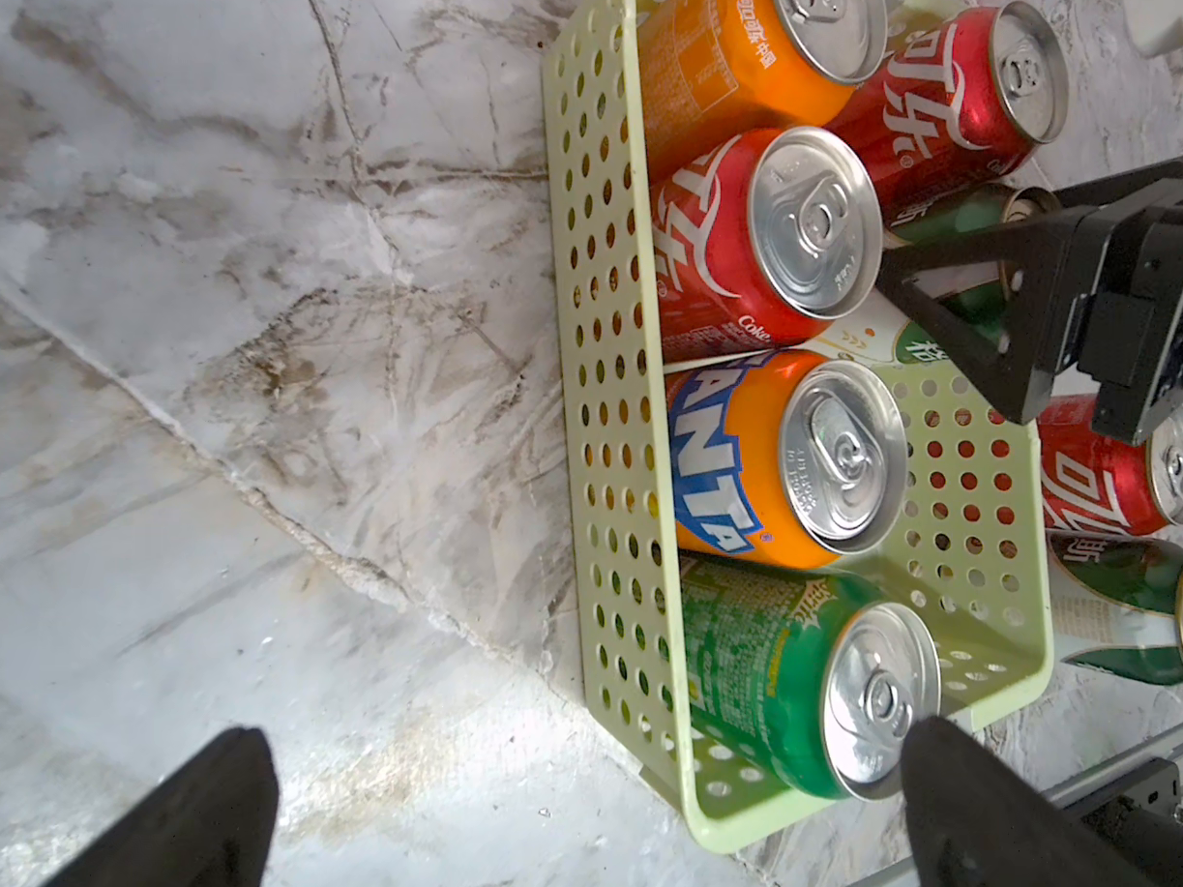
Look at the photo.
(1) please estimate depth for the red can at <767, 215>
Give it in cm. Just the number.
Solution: 19.0
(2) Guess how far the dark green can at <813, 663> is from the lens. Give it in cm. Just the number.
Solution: 18.9
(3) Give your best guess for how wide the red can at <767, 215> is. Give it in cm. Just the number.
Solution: 7.2
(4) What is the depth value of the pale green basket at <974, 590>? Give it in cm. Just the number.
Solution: 32.0
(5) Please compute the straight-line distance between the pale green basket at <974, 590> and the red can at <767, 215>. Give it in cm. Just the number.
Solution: 23.6
